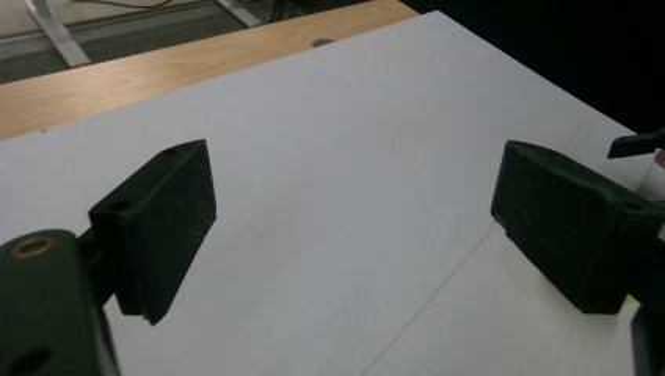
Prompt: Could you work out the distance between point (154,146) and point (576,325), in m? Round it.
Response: 0.38 m

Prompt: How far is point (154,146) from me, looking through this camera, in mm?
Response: 290 mm

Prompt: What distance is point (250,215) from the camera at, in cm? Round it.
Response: 27 cm

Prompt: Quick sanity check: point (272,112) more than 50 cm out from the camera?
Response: no

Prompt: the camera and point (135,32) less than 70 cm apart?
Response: no

